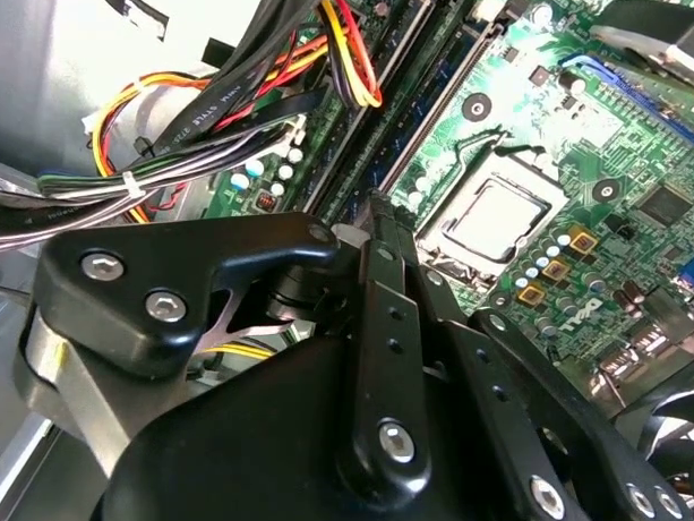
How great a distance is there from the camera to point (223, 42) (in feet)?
0.424

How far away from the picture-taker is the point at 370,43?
164 mm

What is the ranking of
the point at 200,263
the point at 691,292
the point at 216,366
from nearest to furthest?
1. the point at 200,263
2. the point at 691,292
3. the point at 216,366

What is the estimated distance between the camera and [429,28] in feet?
0.514

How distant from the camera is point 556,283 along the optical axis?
0.232 metres

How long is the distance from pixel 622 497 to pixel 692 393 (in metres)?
0.157

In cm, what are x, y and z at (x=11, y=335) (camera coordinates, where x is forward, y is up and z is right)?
(14.7, -2.5, -11.0)

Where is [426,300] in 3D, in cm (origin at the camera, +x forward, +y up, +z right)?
(11.2, -1.0, 2.0)

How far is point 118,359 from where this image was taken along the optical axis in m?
0.069

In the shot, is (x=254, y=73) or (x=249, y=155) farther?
(x=249, y=155)

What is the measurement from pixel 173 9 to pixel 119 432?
4.44 inches

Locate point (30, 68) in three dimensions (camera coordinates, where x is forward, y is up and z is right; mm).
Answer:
(191, 83, -137)

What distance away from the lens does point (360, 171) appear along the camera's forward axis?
192 mm

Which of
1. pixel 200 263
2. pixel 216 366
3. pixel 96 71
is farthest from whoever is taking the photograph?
pixel 216 366

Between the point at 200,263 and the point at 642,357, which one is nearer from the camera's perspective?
the point at 200,263

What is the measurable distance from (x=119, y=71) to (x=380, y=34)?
0.377 ft

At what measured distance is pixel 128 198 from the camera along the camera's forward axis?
0.140 metres

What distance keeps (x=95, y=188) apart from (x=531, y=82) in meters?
0.160

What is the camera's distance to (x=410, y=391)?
7.3cm

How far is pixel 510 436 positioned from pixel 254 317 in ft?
0.205

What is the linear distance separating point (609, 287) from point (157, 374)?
0.233m

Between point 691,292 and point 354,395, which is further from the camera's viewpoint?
point 691,292

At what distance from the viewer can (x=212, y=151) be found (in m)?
0.135
